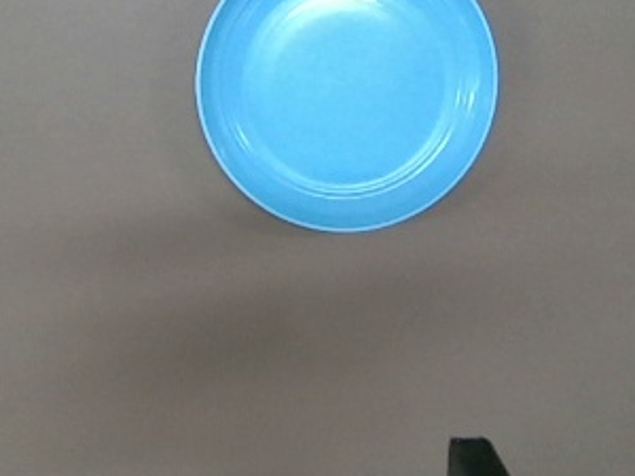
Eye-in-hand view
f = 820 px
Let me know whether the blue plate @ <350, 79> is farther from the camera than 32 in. Nope
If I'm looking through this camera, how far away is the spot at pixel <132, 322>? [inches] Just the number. 23.2
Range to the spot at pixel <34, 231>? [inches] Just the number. 22.4
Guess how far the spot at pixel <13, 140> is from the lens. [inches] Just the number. 21.7
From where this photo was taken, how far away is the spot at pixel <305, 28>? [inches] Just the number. 21.2
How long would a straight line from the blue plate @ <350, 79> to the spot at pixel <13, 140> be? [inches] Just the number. 9.3
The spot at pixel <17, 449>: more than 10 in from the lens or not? Yep
